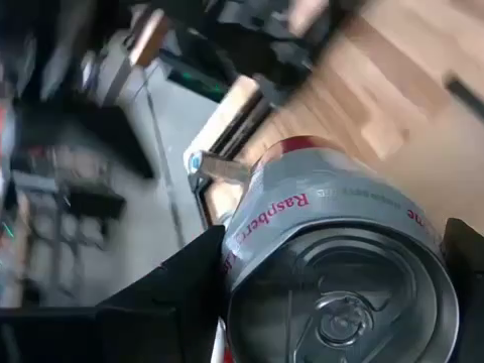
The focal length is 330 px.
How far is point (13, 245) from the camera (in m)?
3.042
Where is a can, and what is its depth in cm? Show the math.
Position in the image: (337, 266)
Opposite edges: (223, 249), (439, 249)
Apparent size = 439 - 223 = 216 px
Real size ≈ 5.3 cm
Distance from the camera = focal length * real size / apparent size = 330 * 5.3 / 216 = 8.1 cm
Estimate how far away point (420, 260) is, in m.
0.078
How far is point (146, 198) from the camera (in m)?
3.177
